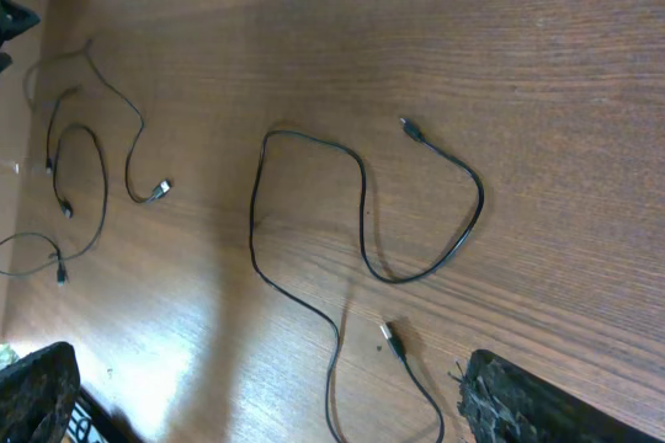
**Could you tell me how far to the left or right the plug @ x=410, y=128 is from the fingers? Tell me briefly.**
The off-center distance of the plug @ x=410, y=128 from the gripper centerline is 111 mm right.

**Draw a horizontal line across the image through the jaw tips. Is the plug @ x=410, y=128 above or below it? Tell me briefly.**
In the image, the plug @ x=410, y=128 is above the jaw tips.

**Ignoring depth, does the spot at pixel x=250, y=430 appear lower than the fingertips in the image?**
Yes.

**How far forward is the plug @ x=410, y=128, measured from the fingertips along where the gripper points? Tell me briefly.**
Looking down the gripper's axis, the fingertips are behind the plug @ x=410, y=128 by 261 mm.

